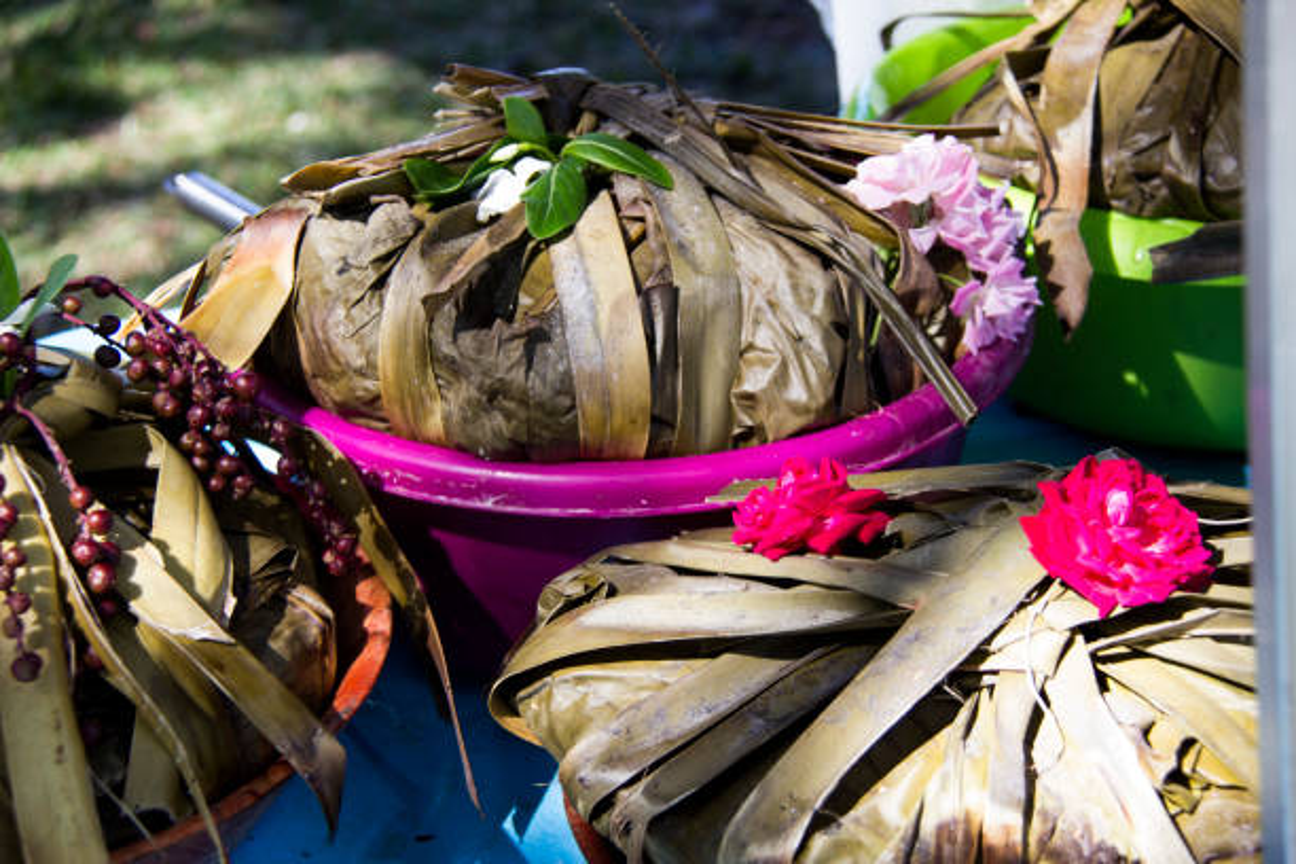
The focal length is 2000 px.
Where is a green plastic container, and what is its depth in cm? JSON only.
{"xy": [1125, 316], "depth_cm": 100.4}
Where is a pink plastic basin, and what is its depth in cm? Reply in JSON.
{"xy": [600, 502], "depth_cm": 80.7}
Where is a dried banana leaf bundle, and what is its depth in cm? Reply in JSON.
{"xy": [598, 291], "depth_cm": 81.7}
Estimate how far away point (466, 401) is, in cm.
81.6
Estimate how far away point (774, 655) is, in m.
0.72
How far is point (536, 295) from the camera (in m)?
0.84
